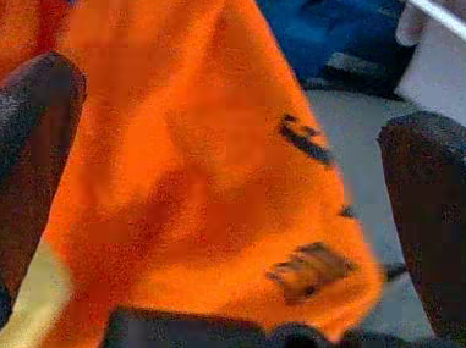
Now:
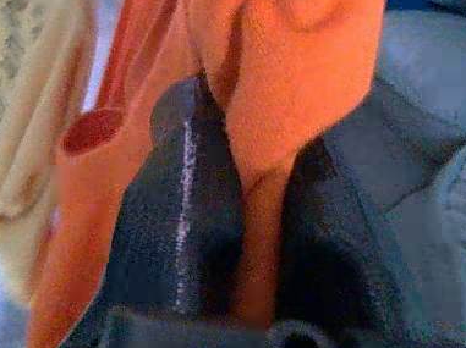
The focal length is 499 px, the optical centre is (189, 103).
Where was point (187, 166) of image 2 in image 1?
moved
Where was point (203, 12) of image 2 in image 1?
moved
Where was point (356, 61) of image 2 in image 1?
moved
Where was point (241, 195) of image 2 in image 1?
on the gripper
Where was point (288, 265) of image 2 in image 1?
on the gripper
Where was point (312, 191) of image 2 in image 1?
on the gripper
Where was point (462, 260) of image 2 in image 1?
out of view
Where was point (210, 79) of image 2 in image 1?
moved
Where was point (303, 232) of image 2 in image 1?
on the gripper
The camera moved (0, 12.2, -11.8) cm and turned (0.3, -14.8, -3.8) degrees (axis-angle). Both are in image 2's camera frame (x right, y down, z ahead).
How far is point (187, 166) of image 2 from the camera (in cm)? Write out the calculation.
In image 1: it moved, so can't triangulate
Estimated depth: about 6.0 cm
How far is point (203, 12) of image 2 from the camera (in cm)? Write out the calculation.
In image 1: it moved, so can't triangulate
Estimated depth: about 6.8 cm
